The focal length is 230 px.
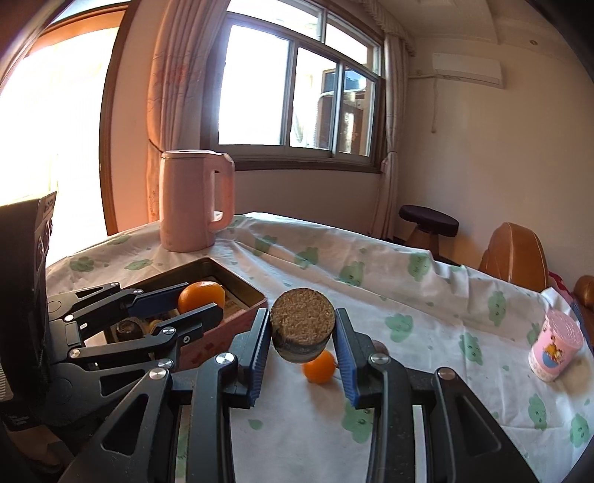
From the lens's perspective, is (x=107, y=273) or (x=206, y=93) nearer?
(x=107, y=273)

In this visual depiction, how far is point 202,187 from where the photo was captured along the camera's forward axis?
16.72 inches

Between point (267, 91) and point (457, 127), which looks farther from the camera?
point (457, 127)

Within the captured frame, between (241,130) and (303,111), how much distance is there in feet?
1.772

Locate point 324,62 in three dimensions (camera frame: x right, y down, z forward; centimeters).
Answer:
(19.9, -156.0, 134.5)

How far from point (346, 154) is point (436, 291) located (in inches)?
70.98

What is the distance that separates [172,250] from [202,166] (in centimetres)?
19.2

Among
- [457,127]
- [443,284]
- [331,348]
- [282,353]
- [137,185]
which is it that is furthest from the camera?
[457,127]

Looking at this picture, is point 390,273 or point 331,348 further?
point 390,273

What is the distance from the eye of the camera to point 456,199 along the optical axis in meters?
1.882

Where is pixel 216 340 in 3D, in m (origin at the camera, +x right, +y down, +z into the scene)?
(-0.086, 0.087, 0.215)

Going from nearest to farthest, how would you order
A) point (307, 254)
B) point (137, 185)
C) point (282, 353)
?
point (282, 353) < point (307, 254) < point (137, 185)

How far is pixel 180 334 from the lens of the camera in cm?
11.6

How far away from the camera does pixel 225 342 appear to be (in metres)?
0.225

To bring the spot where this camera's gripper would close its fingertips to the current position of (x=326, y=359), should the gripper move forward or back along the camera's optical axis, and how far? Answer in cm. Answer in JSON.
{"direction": "forward", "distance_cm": 8.3}

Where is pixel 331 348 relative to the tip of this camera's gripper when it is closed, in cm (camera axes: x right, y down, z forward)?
(3.8, 7.6, 12.9)

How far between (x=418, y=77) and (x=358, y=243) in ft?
8.612

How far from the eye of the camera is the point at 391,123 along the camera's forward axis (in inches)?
72.26

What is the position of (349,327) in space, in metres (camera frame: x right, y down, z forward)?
(0.023, 0.033, 0.099)

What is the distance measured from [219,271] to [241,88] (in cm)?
130.2

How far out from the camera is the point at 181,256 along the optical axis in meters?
0.430

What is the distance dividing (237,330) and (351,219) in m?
2.002

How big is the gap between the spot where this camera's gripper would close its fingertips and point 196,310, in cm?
6.9

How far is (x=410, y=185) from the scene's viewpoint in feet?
7.280

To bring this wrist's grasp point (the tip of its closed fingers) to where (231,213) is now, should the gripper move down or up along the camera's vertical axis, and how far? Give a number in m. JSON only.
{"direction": "up", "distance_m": 0.126}

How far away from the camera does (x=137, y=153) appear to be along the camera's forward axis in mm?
783

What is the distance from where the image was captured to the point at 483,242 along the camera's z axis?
1746mm
